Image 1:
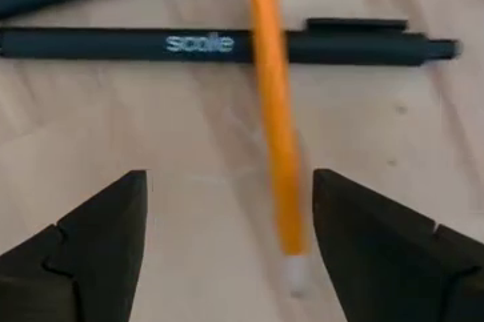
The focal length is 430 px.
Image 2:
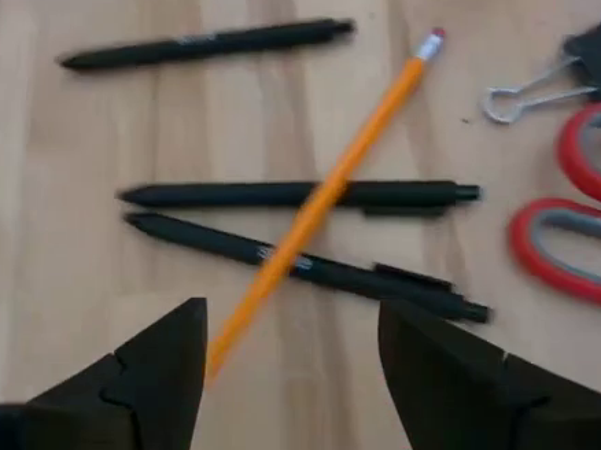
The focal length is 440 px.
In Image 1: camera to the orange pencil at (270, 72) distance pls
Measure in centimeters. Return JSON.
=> {"answer_cm": 11.5}
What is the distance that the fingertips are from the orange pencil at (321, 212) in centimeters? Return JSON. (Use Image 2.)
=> {"answer_cm": 6.6}
